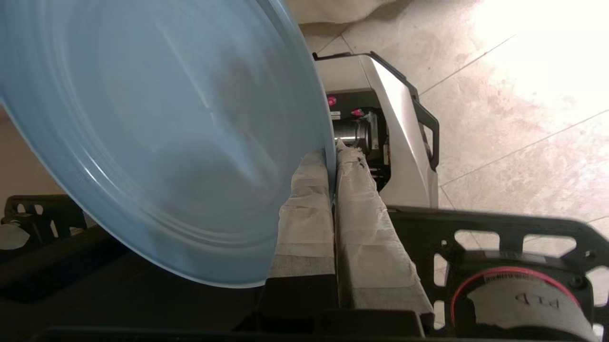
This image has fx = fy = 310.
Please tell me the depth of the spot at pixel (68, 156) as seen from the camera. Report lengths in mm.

~189 mm.

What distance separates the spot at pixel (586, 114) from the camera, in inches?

~35.3 in.

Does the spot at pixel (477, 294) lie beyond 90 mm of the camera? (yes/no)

Yes.

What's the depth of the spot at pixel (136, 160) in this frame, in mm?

~207 mm.

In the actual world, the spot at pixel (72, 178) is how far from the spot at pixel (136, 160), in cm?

~3.8 cm.

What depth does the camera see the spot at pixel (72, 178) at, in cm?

~19.0 cm.

